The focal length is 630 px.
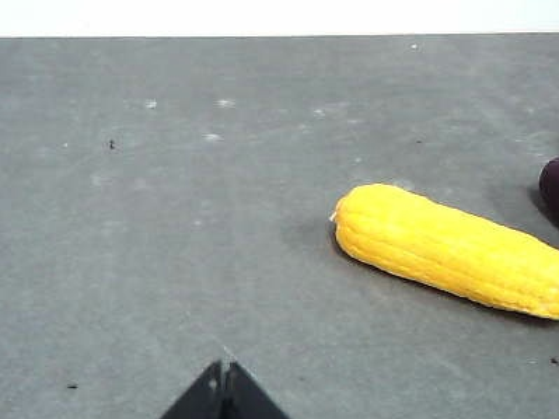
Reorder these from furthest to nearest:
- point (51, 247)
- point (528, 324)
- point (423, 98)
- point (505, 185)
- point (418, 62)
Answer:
point (418, 62)
point (423, 98)
point (505, 185)
point (51, 247)
point (528, 324)

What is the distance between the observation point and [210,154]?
46.0cm

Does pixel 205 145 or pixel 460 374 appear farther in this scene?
pixel 205 145

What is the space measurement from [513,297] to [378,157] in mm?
184

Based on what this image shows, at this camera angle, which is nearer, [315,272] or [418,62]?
[315,272]

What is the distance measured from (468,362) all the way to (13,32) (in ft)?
1.90

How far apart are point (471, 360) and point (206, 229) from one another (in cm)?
16.3

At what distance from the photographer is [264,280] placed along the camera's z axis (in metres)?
0.34

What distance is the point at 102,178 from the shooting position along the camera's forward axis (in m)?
0.42

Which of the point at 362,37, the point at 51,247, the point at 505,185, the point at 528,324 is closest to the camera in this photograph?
the point at 528,324

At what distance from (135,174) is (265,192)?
90mm

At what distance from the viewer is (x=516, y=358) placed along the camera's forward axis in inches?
11.75

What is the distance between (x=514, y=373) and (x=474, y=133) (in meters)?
0.27

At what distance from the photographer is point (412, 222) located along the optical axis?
1.088ft

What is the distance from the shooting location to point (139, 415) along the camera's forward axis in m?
0.25

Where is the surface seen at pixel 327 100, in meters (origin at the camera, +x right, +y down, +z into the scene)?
(0.040, -0.094, 0.562)

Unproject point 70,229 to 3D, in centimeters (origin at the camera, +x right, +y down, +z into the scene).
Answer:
(-12.2, 1.1, 36.4)

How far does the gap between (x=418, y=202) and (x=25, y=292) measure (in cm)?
20.8

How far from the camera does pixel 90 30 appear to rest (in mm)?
677

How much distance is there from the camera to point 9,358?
0.27 m

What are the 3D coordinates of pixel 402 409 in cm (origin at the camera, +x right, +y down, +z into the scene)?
(5.1, 8.3, 26.4)

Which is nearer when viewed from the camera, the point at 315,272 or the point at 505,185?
the point at 315,272

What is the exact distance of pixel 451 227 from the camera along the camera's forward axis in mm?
328
